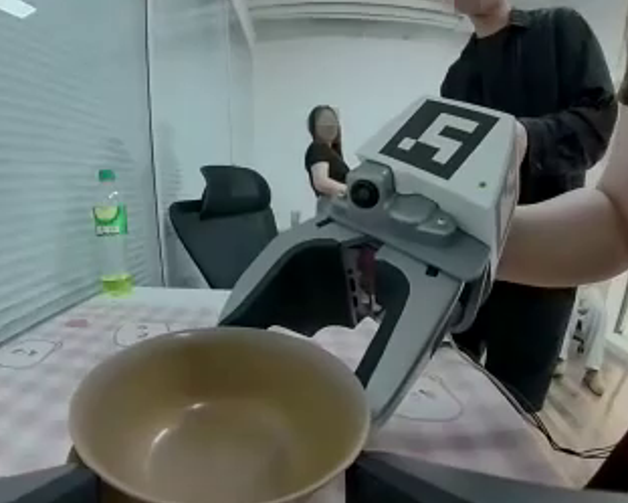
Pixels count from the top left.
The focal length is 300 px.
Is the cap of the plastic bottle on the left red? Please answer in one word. No
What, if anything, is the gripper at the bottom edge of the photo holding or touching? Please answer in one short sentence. The gripper has a brownish bowl between its jaws.
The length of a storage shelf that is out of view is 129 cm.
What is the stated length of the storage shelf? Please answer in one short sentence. The stated length of the storage shelf is 129 cm.
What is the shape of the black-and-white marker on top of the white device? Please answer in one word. Square
For this image, determine the depth of the bowl seen at x=219, y=439. 103 millimeters.
